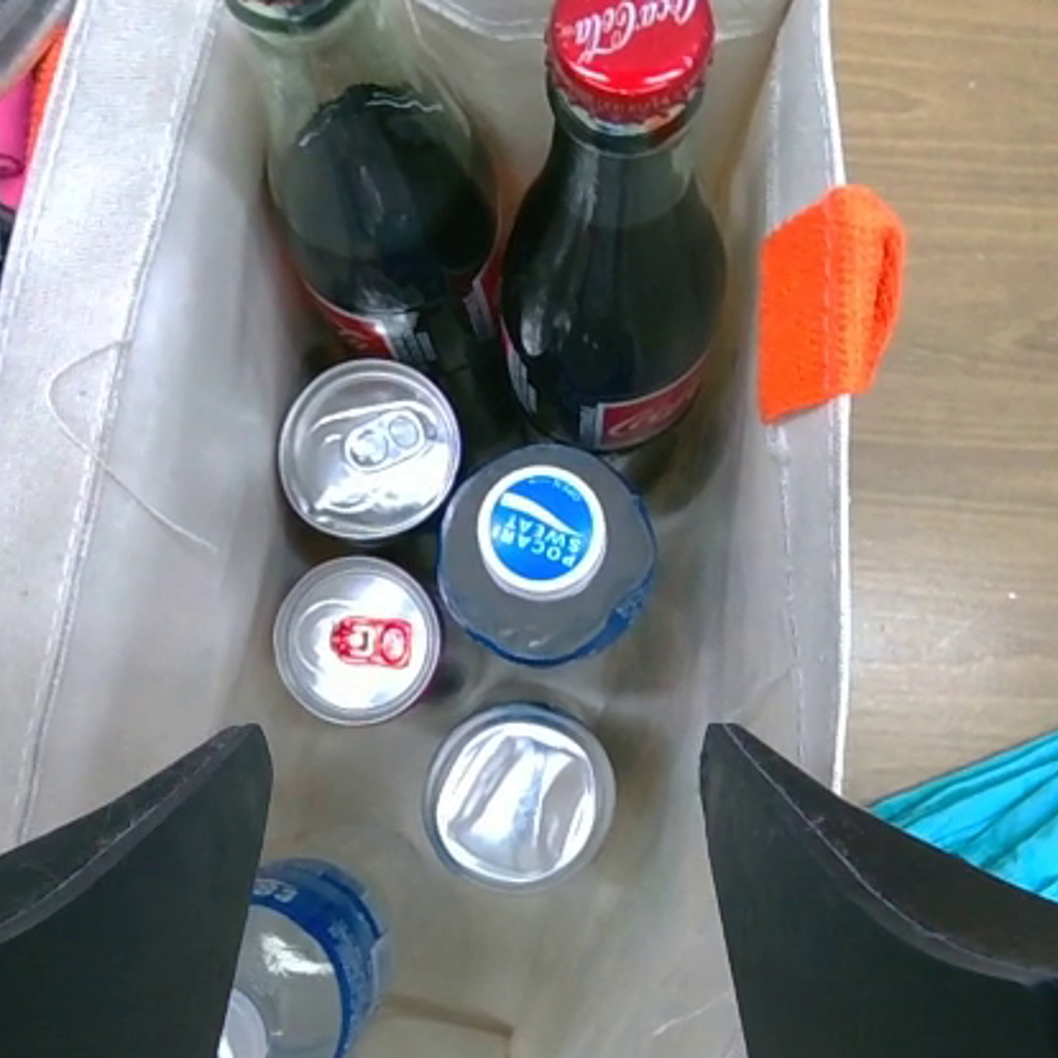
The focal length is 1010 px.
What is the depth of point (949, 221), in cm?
44.1
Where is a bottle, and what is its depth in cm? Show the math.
Pixel: (612, 269)
Opposite edges: (514, 226), (716, 226)
Apparent size = 716 − 514 = 202 px
Physical size ≈ 4.7 cm
Distance from the camera = focal length × physical size ÷ apparent size = 1010 × 4.7 ÷ 202 = 23.5 cm
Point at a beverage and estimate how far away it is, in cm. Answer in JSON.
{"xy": [545, 535], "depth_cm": 23.2}
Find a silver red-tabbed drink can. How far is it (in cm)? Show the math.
Pixel: (356, 627)
Opposite edges: (274, 641), (440, 641)
Apparent size = 440 − 274 = 166 px
Physical size ≈ 5.1 cm
Distance from the camera = focal length × physical size ÷ apparent size = 1010 × 5.1 ÷ 166 = 31.0 cm
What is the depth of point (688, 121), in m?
0.173
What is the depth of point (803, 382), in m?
0.188
